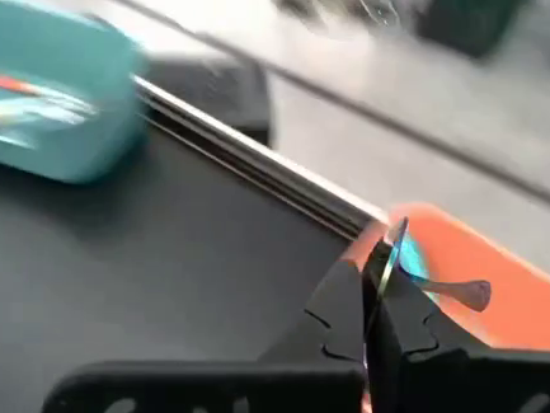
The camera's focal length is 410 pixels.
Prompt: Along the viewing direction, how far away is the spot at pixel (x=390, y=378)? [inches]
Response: Roughly 3 in

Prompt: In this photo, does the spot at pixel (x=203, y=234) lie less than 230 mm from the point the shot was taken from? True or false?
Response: False

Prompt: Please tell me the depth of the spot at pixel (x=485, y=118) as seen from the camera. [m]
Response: Roughly 1.99 m

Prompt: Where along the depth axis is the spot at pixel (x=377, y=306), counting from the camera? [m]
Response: Roughly 0.08 m

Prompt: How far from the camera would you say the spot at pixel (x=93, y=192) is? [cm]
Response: Roughly 39 cm

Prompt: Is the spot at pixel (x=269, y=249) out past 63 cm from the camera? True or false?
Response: False

